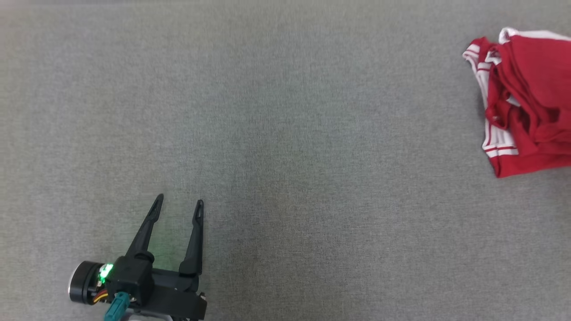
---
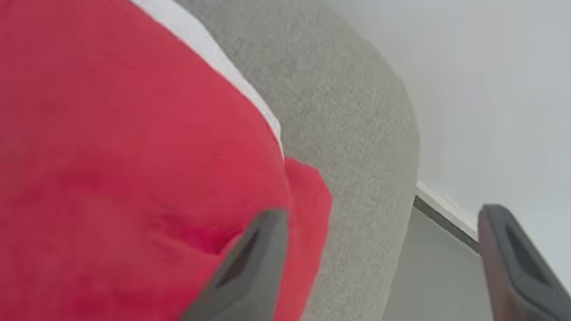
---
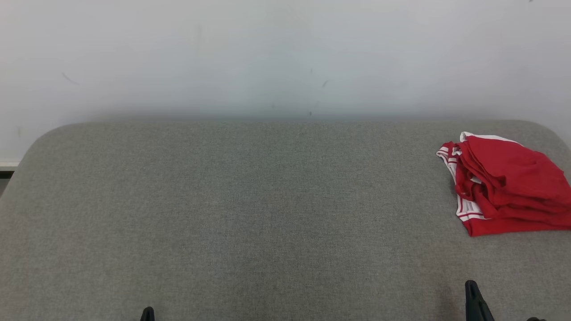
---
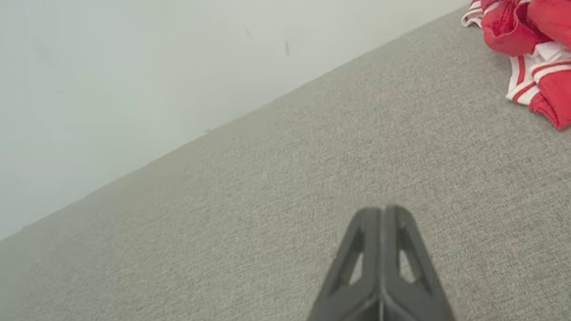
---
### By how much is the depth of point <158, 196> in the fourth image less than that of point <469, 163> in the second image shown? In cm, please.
13.9 cm

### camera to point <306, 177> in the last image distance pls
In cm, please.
31.0 cm

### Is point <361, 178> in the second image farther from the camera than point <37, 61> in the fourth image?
no

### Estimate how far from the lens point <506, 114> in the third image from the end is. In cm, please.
47.1 cm

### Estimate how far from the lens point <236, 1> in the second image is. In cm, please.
29.2 cm

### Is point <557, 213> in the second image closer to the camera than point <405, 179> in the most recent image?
no

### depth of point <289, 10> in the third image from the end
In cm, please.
31.5 cm

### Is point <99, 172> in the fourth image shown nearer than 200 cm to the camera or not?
yes

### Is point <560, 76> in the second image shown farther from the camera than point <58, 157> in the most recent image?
no

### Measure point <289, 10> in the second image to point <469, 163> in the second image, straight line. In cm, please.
33.5 cm

